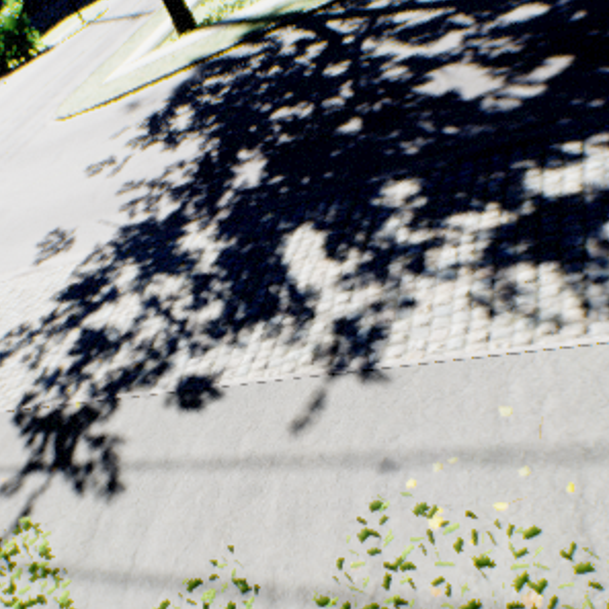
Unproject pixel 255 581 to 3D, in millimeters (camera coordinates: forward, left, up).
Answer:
(4515, 363, -1991)

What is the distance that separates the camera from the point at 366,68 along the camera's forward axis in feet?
38.6

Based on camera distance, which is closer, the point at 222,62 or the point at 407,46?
the point at 407,46

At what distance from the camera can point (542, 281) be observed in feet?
18.6

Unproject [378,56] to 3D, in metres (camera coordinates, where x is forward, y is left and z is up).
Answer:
(11.97, -1.21, 4.23)

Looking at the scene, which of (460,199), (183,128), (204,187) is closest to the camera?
(460,199)

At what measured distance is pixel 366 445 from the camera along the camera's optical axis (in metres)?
5.10

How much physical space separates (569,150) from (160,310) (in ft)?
16.0

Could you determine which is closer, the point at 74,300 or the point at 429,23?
the point at 74,300

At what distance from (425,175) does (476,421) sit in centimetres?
389

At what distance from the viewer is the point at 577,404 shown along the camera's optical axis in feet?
15.2

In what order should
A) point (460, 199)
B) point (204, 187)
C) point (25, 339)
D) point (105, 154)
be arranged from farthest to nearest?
1. point (105, 154)
2. point (204, 187)
3. point (25, 339)
4. point (460, 199)

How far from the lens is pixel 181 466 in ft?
19.0

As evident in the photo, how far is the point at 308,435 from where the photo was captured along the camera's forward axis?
5.45m

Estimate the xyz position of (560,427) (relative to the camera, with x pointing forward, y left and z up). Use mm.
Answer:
(4529, -1717, -853)

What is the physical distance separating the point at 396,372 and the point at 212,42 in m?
15.6

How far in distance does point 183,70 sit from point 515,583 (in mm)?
17035

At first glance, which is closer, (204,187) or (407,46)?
(204,187)

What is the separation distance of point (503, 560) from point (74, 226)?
1043cm

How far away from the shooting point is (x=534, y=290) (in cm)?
565

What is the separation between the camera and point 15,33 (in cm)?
3840

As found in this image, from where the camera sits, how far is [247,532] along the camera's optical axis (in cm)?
490

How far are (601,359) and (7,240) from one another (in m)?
12.2
